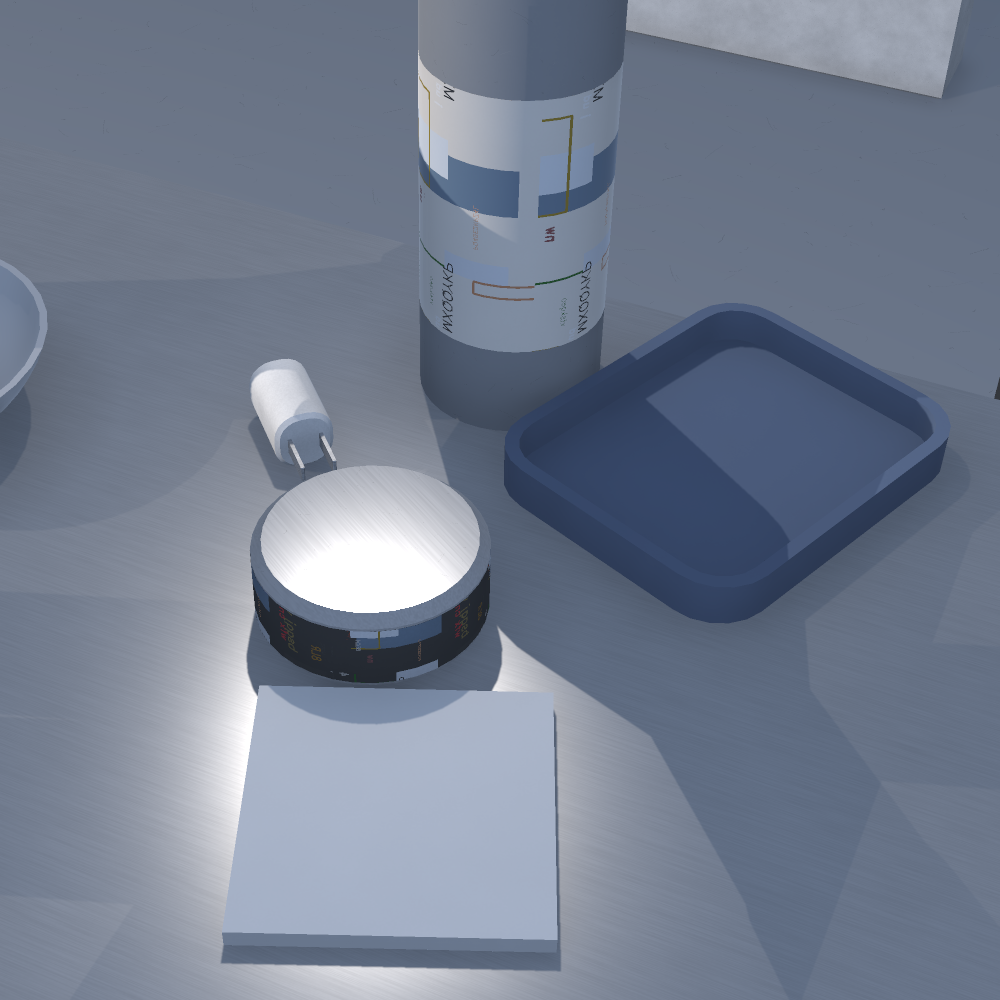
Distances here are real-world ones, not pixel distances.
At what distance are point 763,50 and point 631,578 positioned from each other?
1981 millimetres

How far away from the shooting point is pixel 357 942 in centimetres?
53.9

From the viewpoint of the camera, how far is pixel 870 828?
0.58m

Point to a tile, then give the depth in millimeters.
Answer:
(397, 821), 570 millimeters

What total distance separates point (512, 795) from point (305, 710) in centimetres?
7.8

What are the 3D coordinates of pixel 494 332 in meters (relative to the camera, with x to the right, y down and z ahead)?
(-0.002, -0.065, 0.699)

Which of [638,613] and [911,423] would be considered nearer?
[638,613]

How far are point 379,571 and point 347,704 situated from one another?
47 millimetres

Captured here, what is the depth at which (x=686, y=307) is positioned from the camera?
6.751ft

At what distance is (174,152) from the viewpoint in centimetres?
229.0

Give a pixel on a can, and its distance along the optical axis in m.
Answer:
[371,574], 0.614 m

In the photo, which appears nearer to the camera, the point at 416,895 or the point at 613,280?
the point at 416,895

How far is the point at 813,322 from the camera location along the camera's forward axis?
2.04 meters

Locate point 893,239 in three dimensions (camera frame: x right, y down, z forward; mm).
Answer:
(479, -317, 2177)

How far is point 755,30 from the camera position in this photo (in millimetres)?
2492

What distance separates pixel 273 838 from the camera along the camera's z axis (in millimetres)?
563

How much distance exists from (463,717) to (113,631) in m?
0.13

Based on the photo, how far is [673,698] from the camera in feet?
2.04

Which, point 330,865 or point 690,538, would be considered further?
point 690,538
